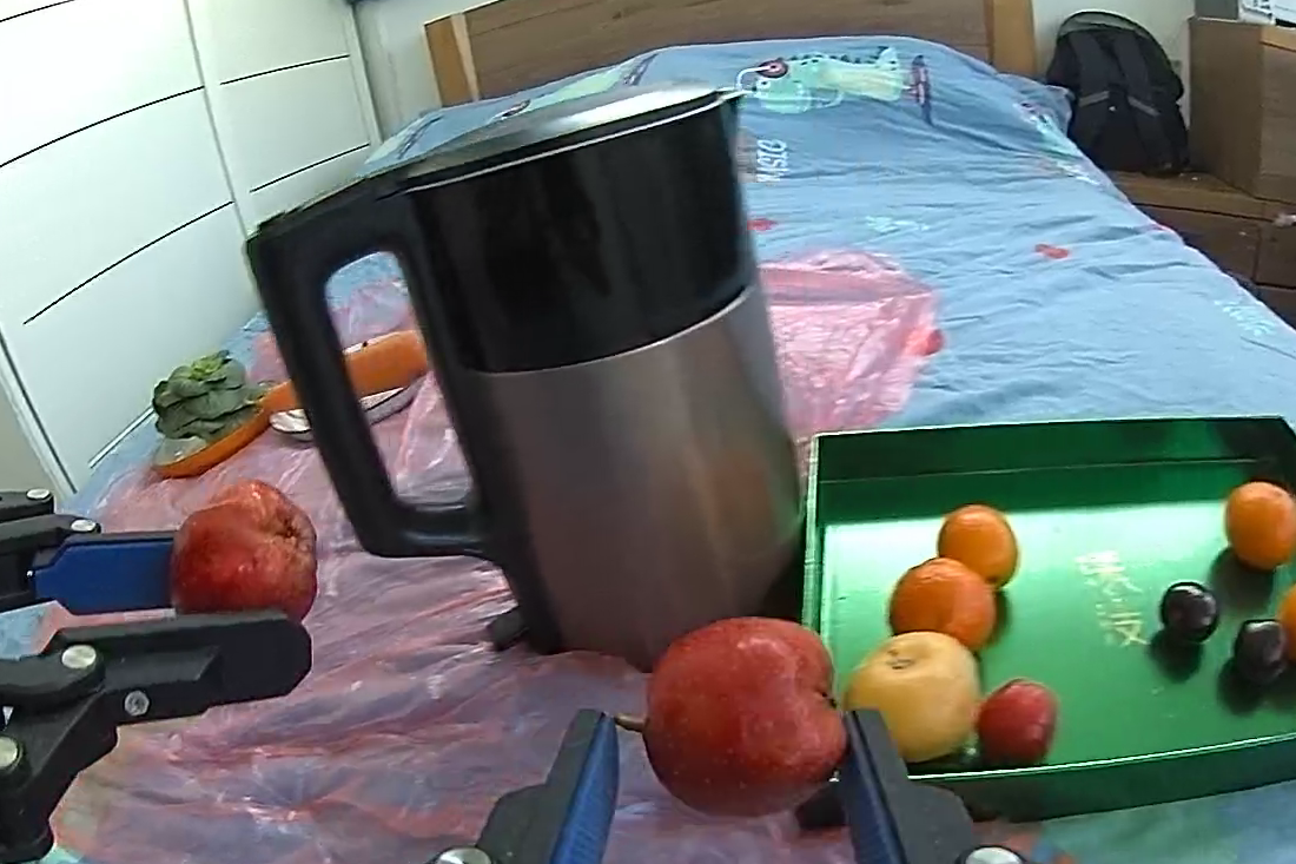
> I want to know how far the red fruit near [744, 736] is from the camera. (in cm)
10.5cm.
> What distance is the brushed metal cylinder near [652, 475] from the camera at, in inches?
10.5in.
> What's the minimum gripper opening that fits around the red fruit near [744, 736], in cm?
3.0cm.
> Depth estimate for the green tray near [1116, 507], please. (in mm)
354mm.
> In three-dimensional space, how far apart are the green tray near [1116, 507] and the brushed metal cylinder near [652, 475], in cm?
25.6cm.
